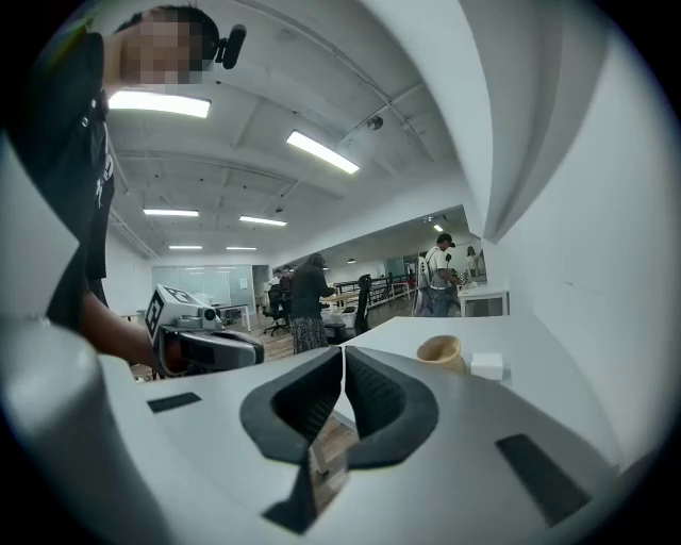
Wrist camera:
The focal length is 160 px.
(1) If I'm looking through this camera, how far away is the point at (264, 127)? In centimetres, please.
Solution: 183.8 centimetres.
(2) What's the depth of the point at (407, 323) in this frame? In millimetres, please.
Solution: 1112 millimetres.
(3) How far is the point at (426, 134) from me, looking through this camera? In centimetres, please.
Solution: 192.5 centimetres.
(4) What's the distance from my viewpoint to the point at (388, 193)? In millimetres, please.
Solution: 3434 millimetres.
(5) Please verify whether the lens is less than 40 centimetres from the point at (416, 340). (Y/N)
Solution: N.
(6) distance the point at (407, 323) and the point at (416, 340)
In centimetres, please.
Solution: 33.2 centimetres.
